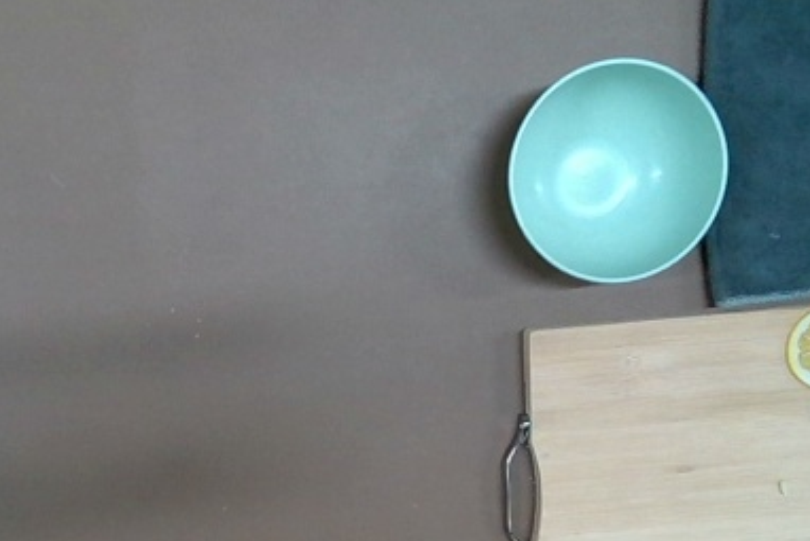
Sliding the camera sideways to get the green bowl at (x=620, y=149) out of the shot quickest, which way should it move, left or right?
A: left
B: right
A
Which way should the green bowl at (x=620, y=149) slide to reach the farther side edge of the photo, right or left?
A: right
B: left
B
